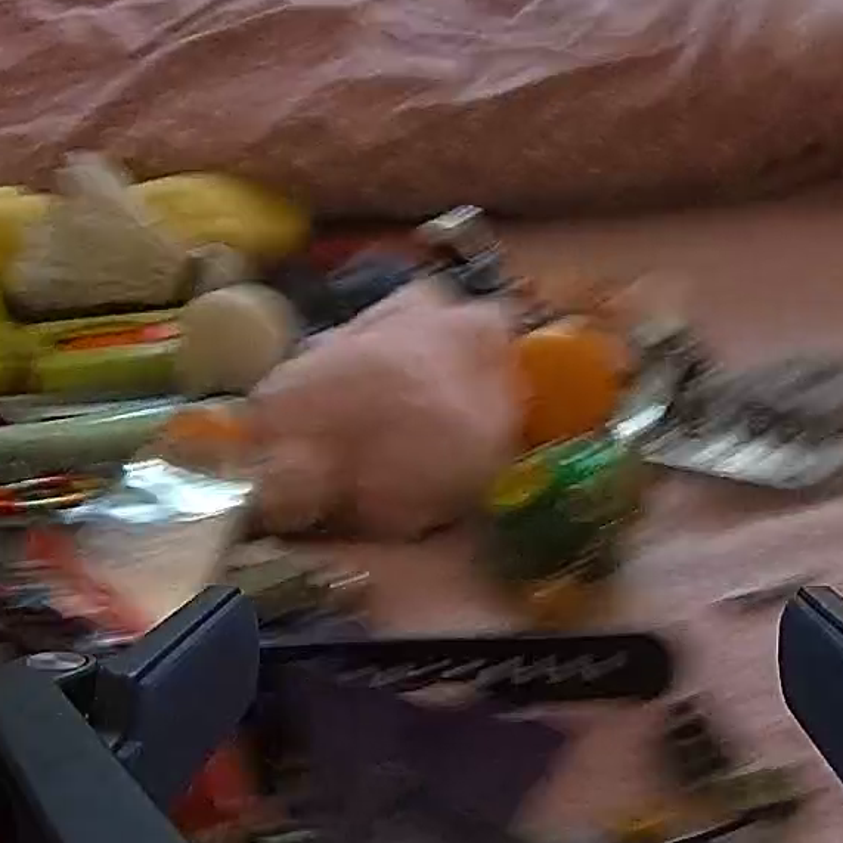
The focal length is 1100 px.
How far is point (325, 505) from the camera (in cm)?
30.5
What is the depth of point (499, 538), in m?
0.291
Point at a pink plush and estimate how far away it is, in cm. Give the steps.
Position in the image: (389, 427)
Endpoints: (254, 421), (517, 404)
Apparent size = √((517 - 254)² + (421 - 404)²) = 264 px
Physical size ≈ 7.8 cm
Depth = focal length × physical size / apparent size = 1100 × 7.8 / 264 = 32.5 cm
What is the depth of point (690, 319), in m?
0.433
